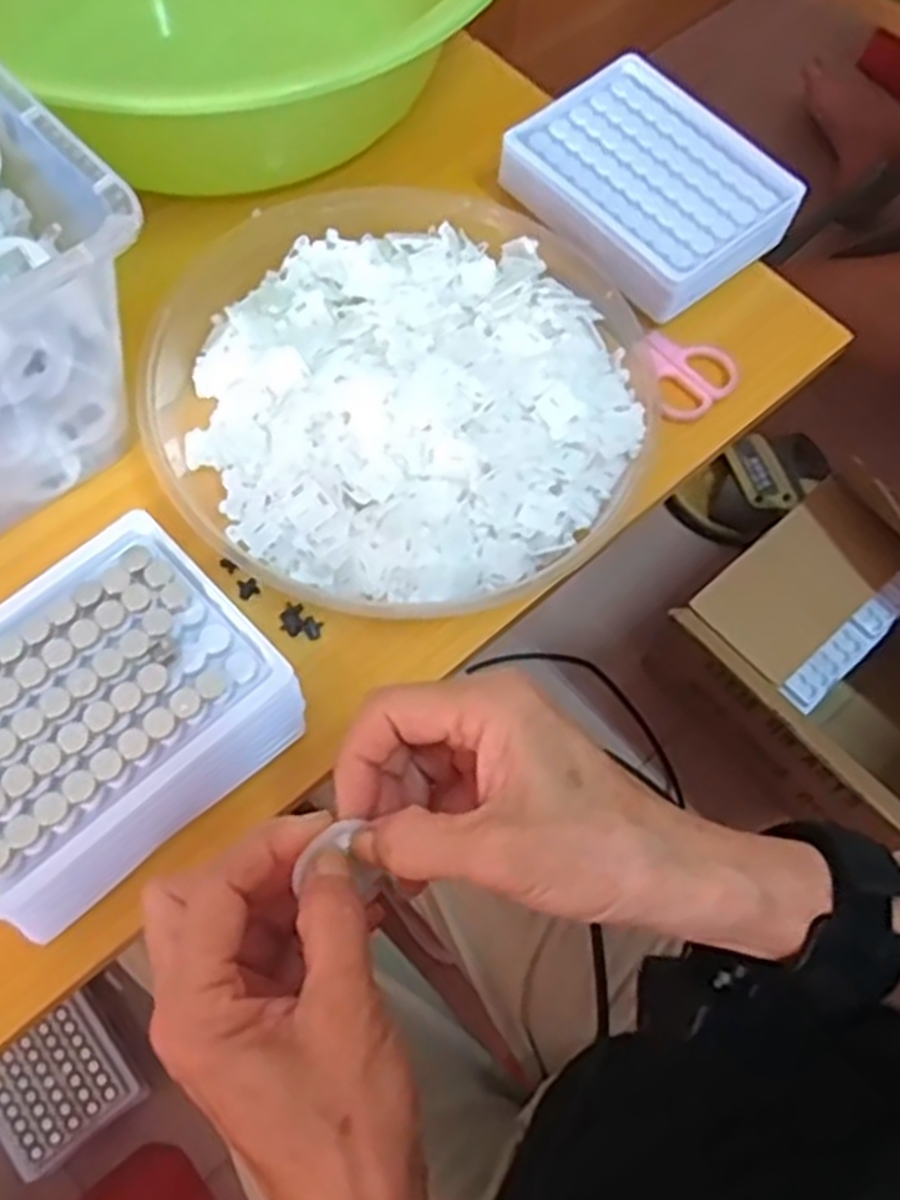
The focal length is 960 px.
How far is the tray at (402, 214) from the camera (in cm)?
46.2
